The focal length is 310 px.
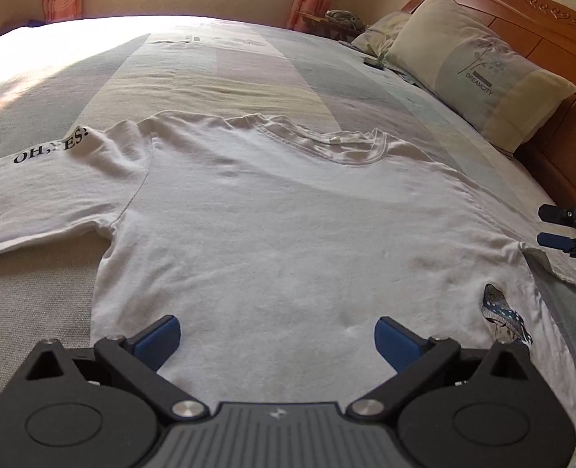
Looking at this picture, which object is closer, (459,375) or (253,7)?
(459,375)

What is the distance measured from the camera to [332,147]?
0.362m

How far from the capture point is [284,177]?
0.943 feet

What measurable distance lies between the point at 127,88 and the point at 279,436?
1.482 feet

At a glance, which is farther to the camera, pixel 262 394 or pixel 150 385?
pixel 262 394

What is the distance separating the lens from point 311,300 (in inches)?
7.82

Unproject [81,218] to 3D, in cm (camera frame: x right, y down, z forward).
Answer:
(-14.9, -1.3, 18.5)

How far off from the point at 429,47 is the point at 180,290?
1.074 metres

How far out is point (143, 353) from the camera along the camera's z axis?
9.8 cm

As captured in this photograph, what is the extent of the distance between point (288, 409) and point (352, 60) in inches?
43.67

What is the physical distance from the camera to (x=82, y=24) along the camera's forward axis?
0.742 metres

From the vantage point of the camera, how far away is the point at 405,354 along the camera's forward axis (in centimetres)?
10.8

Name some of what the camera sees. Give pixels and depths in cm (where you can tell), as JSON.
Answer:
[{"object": "headboard", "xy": [560, 44]}, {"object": "bed", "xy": [208, 73], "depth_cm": 45.1}]

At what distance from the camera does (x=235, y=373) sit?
15.1 centimetres

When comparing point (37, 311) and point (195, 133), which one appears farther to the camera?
point (195, 133)

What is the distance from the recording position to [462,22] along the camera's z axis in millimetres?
715

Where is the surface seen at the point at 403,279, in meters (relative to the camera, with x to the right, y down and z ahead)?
(0.095, 0.037, 0.236)

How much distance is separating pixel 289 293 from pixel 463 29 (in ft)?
3.452
